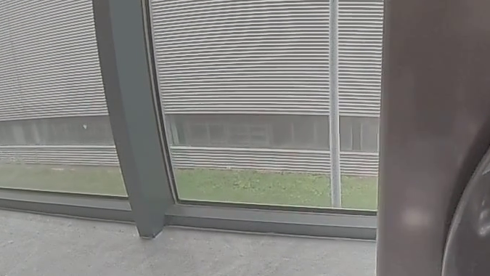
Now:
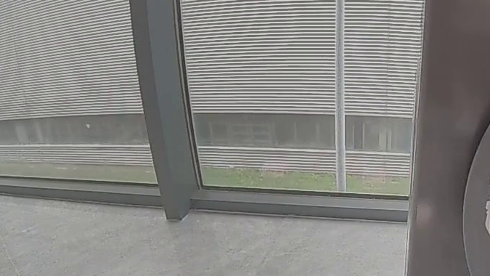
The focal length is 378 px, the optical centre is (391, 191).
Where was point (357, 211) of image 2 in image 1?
[342, 229]
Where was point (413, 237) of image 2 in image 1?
out of view
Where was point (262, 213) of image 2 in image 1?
[240, 230]
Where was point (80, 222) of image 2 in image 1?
[53, 238]
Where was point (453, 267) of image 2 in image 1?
out of view
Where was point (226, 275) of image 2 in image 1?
out of view
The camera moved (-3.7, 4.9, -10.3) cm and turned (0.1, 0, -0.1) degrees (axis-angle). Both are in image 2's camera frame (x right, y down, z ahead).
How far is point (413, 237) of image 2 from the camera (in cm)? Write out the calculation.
Match in image 1: out of view, so can't triangulate
Depth by eye ≈ 47.2 cm
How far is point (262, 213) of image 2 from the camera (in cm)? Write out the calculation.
Match in image 1: (240, 230)
Lens distortion: too large to triangulate
Depth by eye ≈ 126.0 cm
